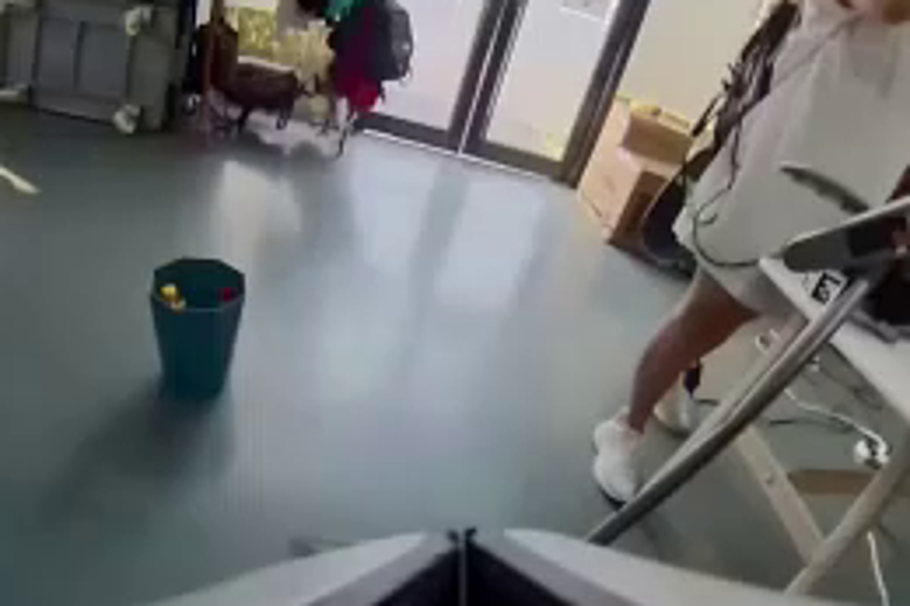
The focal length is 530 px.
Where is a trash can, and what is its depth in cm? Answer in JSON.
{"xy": [204, 341], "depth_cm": 110.2}
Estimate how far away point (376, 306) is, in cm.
174.5
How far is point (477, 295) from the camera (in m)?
1.97
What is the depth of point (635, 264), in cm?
268.0
